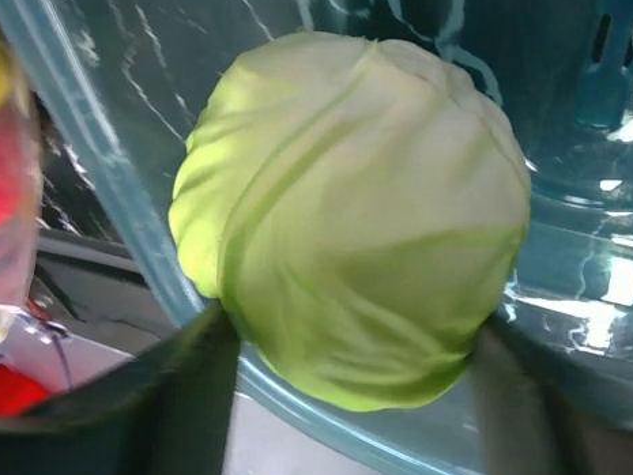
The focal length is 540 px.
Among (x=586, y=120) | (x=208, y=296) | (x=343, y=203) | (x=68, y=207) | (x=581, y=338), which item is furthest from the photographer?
(x=68, y=207)

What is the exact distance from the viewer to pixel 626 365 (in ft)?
0.727

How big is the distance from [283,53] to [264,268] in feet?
0.154

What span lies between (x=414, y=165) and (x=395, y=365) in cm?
4.5

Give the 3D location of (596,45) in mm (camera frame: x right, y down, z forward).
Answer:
(77, -53, 139)

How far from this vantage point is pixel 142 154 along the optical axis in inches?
11.16

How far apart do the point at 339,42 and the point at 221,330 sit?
70 millimetres

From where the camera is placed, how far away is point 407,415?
345 millimetres

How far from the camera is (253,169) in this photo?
11.2cm

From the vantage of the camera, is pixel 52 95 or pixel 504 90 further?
pixel 504 90

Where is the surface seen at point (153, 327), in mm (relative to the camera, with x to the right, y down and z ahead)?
(-133, 74, 449)

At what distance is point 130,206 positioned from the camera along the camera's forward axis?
168mm

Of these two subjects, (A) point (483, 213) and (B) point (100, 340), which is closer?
(A) point (483, 213)

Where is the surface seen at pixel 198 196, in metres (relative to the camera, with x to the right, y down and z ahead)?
(-0.026, -0.009, 0.120)

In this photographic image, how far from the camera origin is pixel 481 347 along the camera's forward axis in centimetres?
12.6

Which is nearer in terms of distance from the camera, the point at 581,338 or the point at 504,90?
the point at 504,90

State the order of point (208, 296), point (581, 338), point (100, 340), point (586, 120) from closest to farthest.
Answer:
point (208, 296) → point (586, 120) → point (581, 338) → point (100, 340)

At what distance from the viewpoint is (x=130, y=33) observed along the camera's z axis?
8.84 inches

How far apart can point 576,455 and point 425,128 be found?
2.53 inches

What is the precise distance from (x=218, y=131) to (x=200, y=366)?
0.164 feet

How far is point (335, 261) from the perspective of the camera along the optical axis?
107 millimetres

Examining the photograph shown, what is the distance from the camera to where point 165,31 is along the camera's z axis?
215mm

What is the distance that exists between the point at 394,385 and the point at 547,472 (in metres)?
0.040
